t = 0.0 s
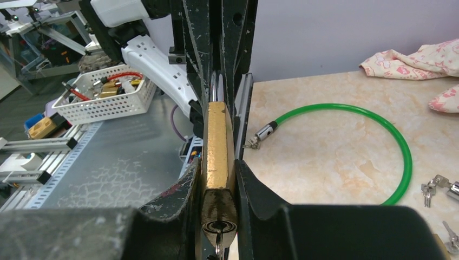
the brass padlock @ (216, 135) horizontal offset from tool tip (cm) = 0.2 left
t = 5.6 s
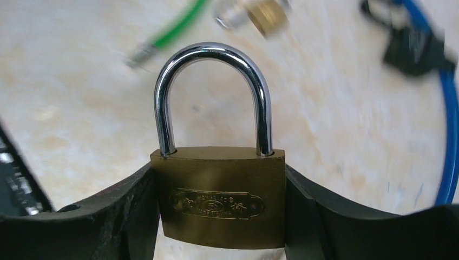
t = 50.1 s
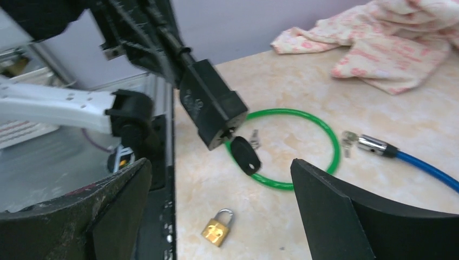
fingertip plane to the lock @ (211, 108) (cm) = 2.6
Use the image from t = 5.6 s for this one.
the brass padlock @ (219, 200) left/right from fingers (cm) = 0.1 left
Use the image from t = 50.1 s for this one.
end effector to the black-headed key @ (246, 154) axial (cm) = 1.1
